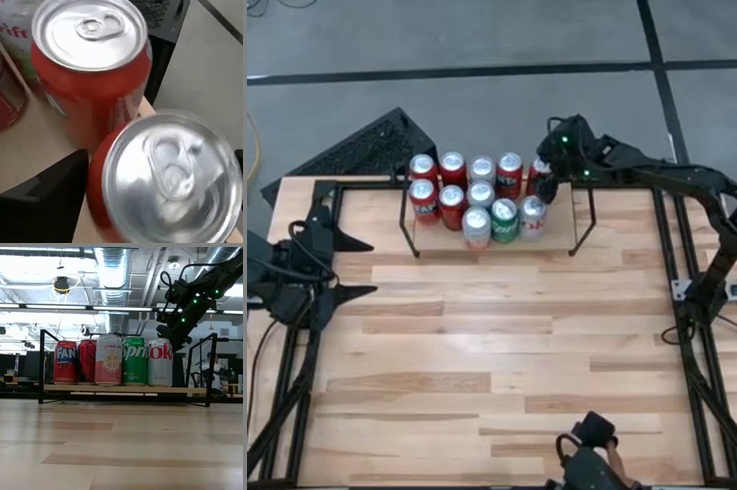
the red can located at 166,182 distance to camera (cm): 7.9
